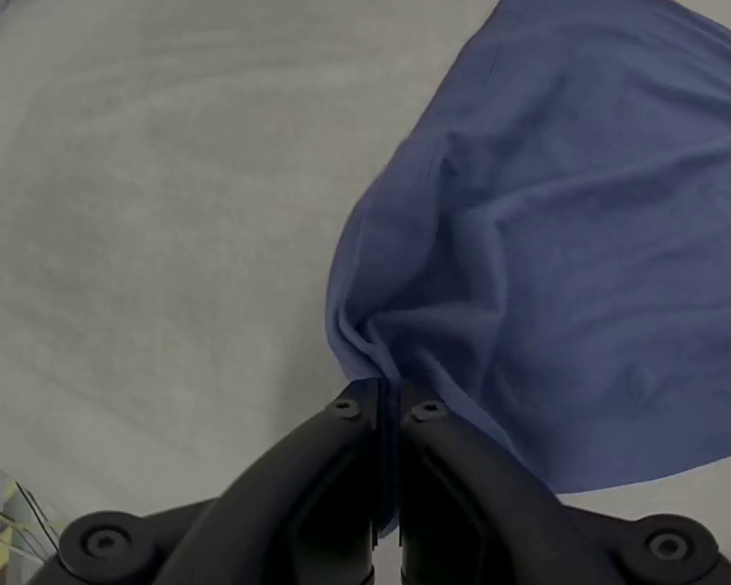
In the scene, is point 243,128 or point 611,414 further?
point 243,128

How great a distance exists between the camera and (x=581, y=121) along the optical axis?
17.5 cm

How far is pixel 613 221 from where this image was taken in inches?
5.96

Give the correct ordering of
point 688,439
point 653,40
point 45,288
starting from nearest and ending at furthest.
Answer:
point 688,439, point 45,288, point 653,40

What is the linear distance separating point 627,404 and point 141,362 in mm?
186

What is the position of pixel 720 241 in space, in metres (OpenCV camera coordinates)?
(0.174, -0.015, 0.142)

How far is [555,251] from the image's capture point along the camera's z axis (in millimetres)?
148

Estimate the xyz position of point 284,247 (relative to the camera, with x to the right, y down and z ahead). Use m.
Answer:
(-0.033, -0.018, 0.161)

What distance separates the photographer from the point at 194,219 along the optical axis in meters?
0.17

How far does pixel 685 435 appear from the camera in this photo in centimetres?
11.8

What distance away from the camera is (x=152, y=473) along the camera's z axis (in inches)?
4.96

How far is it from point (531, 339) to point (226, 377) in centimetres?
11.1

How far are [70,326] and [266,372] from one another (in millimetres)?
99

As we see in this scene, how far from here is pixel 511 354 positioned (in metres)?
0.14

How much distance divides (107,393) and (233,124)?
0.15 metres

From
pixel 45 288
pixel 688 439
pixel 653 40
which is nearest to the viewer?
pixel 688 439

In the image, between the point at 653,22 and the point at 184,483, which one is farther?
the point at 653,22

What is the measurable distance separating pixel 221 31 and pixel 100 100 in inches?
4.16

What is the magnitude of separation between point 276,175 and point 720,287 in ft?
0.71

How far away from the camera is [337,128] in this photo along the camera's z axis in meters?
0.19

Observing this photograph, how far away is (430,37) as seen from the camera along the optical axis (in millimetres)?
220

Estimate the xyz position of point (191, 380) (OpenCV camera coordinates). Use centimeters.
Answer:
(-6.5, 3.5, 14.0)

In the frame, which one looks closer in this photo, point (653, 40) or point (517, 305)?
point (517, 305)
